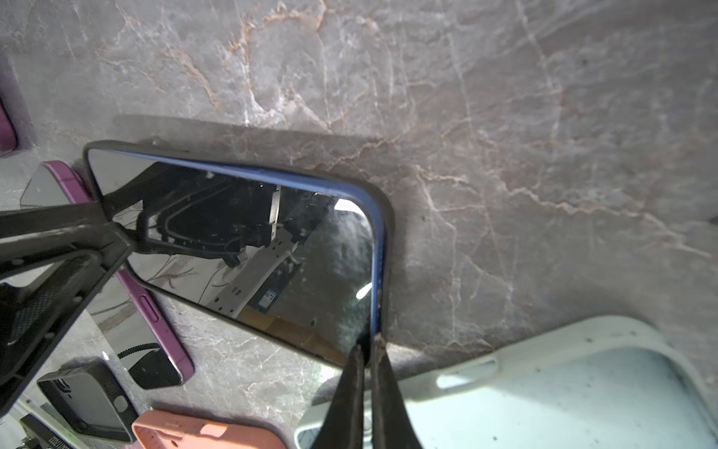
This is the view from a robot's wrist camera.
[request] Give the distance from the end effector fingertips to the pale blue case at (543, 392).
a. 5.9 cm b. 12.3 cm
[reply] a
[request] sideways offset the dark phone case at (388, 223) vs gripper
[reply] Right by 0.8 cm
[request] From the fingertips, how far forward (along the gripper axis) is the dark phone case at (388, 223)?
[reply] 1.4 cm
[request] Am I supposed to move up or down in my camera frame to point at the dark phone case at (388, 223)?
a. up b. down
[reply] a
